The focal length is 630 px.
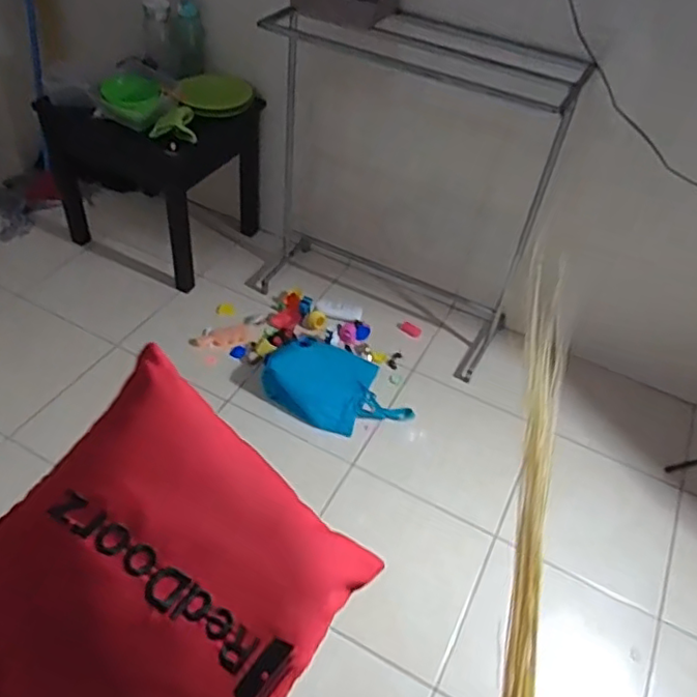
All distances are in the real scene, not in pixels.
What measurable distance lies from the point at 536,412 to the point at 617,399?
1.132 ft

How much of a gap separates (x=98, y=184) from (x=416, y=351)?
4.270 ft

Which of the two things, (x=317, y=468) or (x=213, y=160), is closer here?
(x=317, y=468)

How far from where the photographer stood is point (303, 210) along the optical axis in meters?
2.097

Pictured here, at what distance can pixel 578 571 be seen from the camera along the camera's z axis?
1.553 meters

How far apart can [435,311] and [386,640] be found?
1.052 m

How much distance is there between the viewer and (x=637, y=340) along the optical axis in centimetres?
188.2

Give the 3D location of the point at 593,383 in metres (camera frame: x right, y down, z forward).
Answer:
(0.744, 0.107, 1.923)

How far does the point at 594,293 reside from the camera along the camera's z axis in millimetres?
1852

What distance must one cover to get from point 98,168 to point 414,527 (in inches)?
64.92

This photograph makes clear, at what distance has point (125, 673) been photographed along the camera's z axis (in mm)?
390

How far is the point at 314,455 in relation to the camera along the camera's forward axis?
1663mm

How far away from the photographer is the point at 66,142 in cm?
209.6

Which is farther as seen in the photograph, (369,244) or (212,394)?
(369,244)

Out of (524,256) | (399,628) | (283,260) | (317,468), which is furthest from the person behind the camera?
(283,260)

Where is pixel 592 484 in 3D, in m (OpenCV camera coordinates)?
(0.621, 0.345, 1.615)

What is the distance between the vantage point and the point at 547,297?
1862 millimetres

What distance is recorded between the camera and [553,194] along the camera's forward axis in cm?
175.8

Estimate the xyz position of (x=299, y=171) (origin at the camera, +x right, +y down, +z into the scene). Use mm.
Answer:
(-156, -566, 2016)

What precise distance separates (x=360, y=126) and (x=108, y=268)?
0.937 meters

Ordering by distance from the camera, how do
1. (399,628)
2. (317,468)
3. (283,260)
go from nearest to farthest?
(399,628)
(317,468)
(283,260)

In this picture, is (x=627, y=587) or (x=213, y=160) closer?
(x=627, y=587)

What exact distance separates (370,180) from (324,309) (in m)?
0.446
